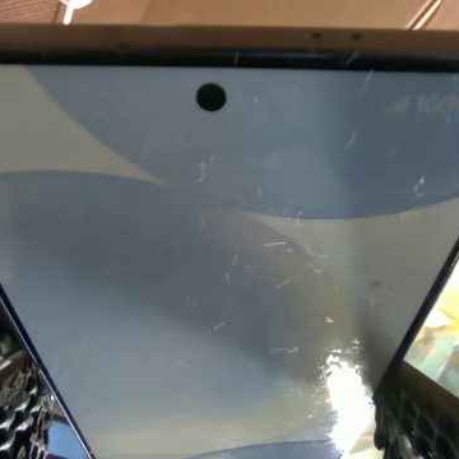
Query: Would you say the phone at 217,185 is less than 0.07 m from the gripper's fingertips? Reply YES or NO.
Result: YES
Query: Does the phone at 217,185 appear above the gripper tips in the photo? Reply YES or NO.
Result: YES
